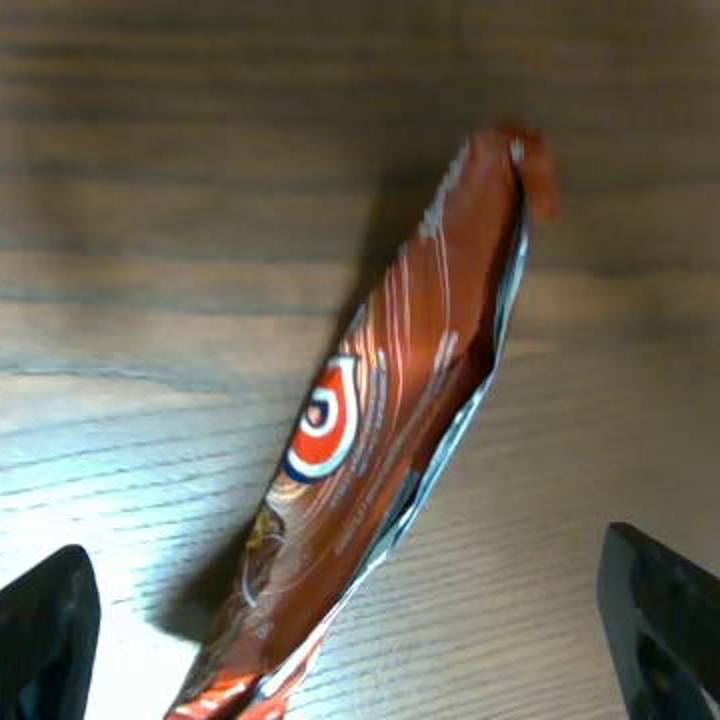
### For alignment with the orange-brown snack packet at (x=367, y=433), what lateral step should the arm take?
right: 0.9 cm

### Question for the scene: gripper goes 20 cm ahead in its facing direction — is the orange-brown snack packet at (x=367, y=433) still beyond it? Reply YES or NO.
NO

